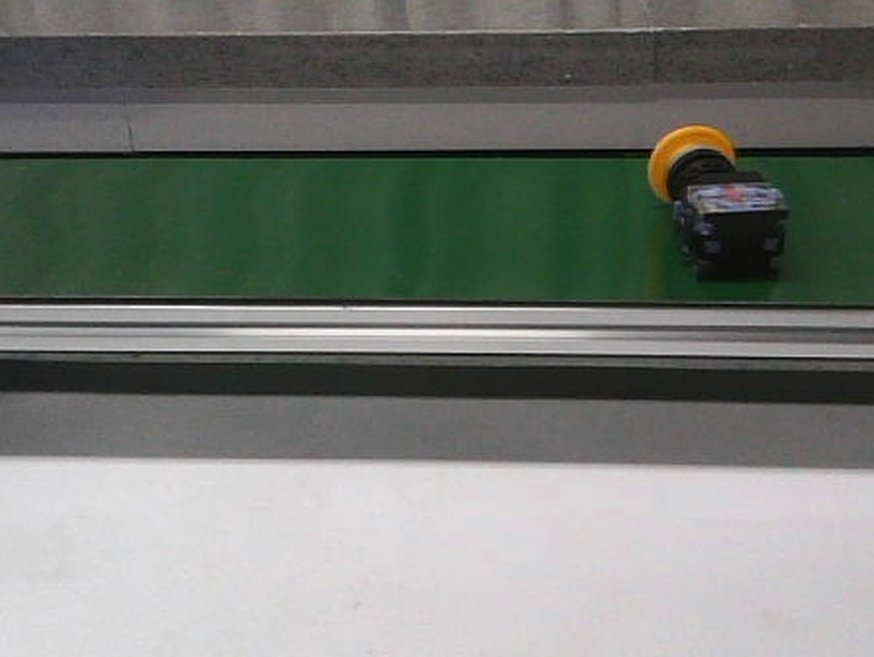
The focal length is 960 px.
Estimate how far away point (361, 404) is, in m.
0.415
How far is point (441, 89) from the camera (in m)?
0.680
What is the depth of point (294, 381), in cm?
43.2
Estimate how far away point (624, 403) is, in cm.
41.1
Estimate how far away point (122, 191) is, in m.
0.459
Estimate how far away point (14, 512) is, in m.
0.353
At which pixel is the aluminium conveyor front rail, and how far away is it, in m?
(191, 332), 0.369 m
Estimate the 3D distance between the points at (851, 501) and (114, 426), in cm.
29.5
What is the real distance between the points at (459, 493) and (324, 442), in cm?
6.5
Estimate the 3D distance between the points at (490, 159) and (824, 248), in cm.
17.1
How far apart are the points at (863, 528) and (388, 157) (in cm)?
27.7
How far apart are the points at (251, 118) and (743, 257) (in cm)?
43.6
